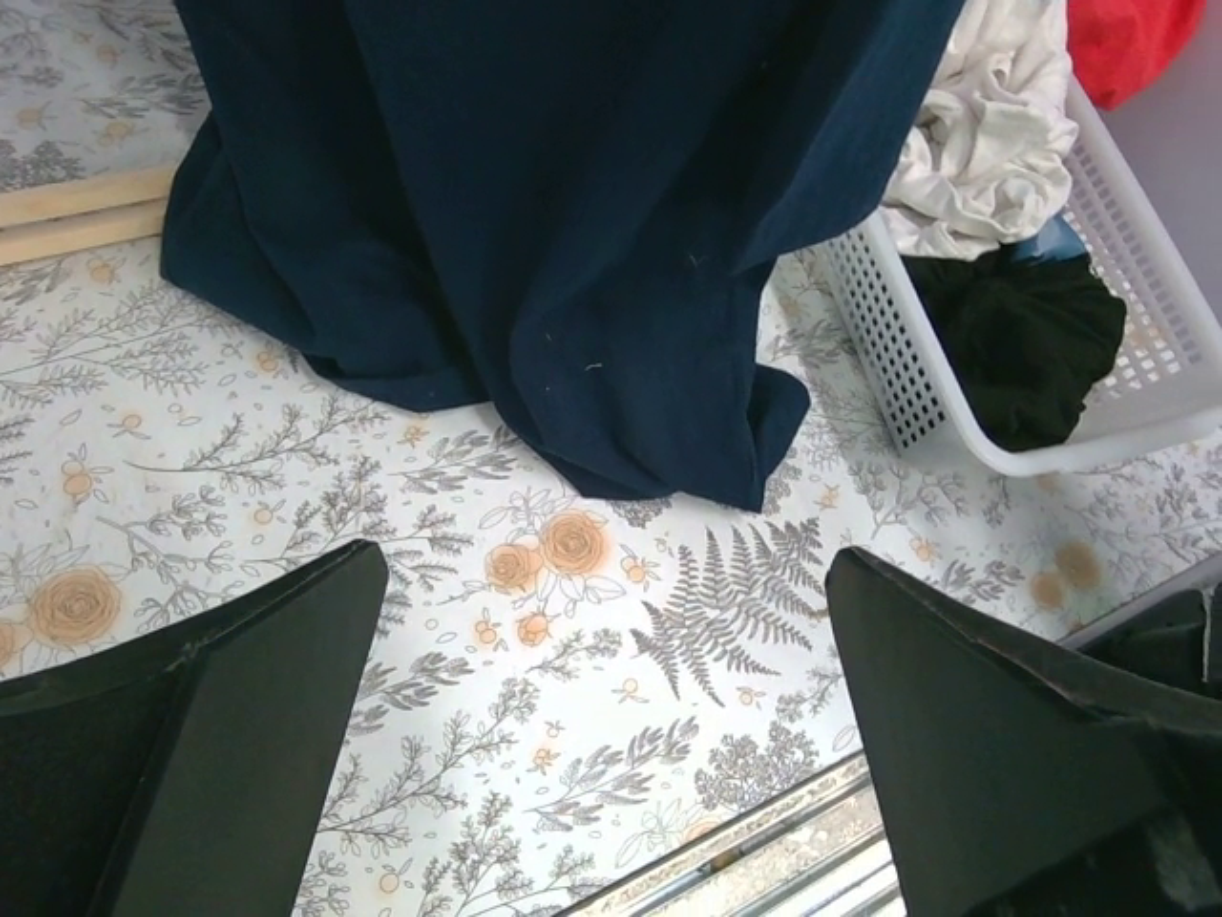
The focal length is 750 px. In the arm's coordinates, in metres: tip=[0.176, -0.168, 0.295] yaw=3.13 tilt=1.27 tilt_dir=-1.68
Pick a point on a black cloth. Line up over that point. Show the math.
Black cloth: pixel (527, 205)
Spot straight below the gripper: (461, 692)
Error right in the picture ≈ 0.001 m
Error up in the picture ≈ 0.204 m
Picture right, in the arm's axes = (cos(yaw), sin(yaw)) = (cos(3.13), sin(3.13)) = (-1.000, 0.012)
Picture up, in the arm's axes = (-sin(yaw), cos(yaw)) = (-0.012, -1.000)
Move = error right · picture right + error up · picture up = 0.001 · (-1.000, 0.012) + 0.204 · (-0.012, -1.000) = (-0.003, -0.204) m
Goal = tip + move = (0.176, -0.168) + (-0.003, -0.204) = (0.173, -0.372) m
Distance to move = √((-0.003)² + (-0.204)²) = 0.204 m
Lined up already (within 0.02 m)? 0.204 ≥ 0.02, so no
